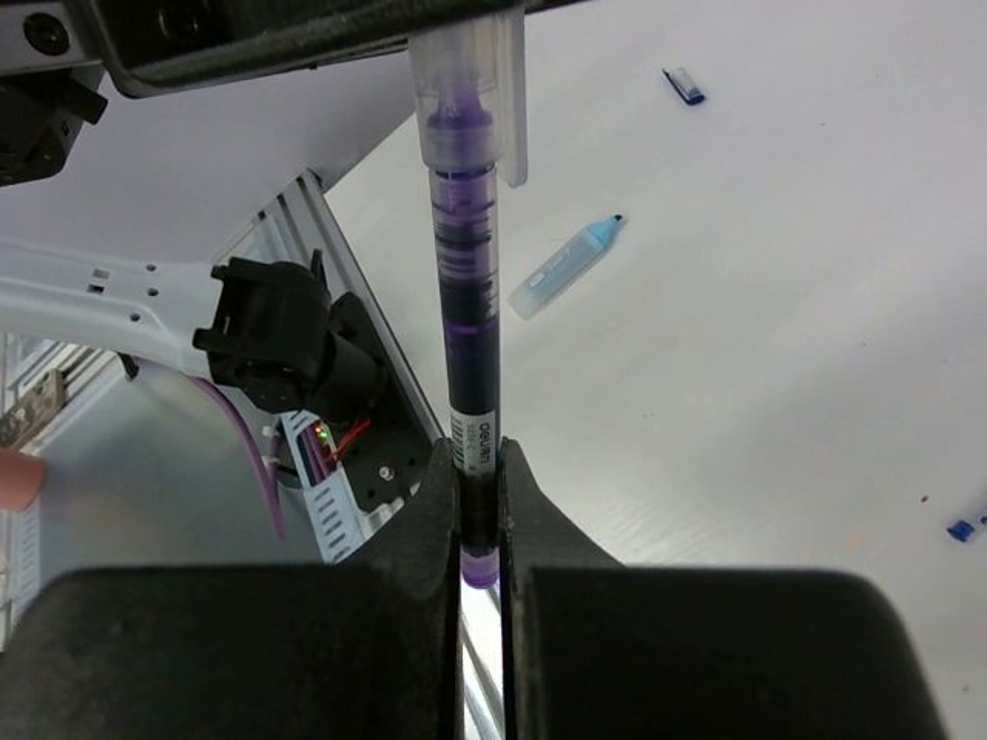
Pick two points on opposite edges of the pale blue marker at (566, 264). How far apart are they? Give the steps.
True span ≈ 10.5 cm
Edges: (515, 310), (622, 215)
Apparent span = √((622 - 515)² + (310 - 215)²) = 143 px
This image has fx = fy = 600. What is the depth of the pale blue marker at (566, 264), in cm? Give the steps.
Depth = focal length × true span / apparent span = 600 × 10.5 / 143 = 44.1 cm
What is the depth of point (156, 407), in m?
0.640
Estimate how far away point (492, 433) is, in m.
0.116
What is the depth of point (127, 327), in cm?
35.6
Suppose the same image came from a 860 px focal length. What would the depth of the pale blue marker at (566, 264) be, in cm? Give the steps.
Depth = focal length × true span / apparent span = 860 × 10.5 / 143 = 63.1 cm
